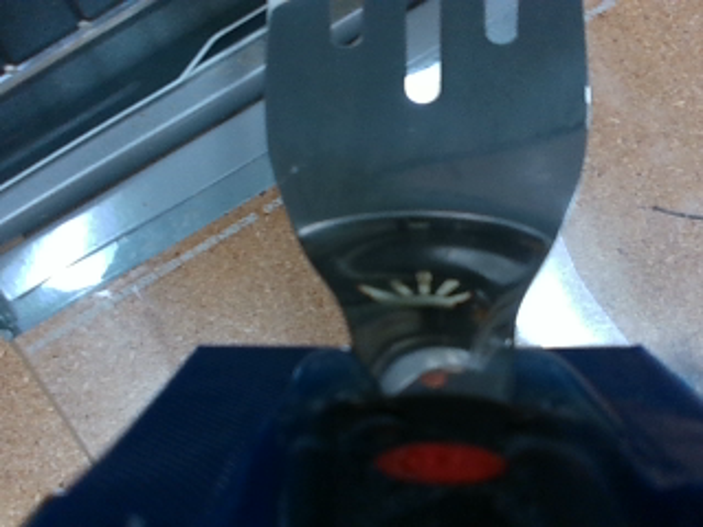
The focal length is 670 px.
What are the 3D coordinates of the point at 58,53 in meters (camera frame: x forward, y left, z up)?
(0.140, 0.063, 0.043)

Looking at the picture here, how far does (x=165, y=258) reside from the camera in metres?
0.268

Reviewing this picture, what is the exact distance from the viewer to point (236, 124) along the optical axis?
198 mm

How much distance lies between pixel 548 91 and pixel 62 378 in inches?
9.06

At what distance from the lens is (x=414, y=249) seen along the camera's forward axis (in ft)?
0.354

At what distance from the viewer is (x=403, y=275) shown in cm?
10.8

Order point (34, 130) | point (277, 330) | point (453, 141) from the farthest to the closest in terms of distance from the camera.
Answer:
point (277, 330) > point (34, 130) > point (453, 141)

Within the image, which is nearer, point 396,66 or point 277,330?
point 396,66

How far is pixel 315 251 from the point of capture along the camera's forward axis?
0.356ft

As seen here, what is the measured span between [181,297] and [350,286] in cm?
17.4

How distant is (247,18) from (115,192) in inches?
2.48

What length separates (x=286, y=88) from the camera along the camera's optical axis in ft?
0.352

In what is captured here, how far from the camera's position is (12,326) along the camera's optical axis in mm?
202

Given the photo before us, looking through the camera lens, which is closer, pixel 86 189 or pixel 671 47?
pixel 86 189

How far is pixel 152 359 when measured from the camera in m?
0.267

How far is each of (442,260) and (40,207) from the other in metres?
0.133

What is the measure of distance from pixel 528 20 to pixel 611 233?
0.577ft

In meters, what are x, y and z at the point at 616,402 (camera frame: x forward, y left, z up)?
(0.085, -0.032, -0.018)

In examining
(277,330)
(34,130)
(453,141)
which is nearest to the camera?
(453,141)

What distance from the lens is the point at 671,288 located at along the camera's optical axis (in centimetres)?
26.4

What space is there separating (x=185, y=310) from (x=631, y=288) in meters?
0.176

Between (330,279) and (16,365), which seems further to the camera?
(16,365)

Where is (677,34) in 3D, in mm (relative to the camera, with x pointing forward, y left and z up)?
(271, -126, 92)
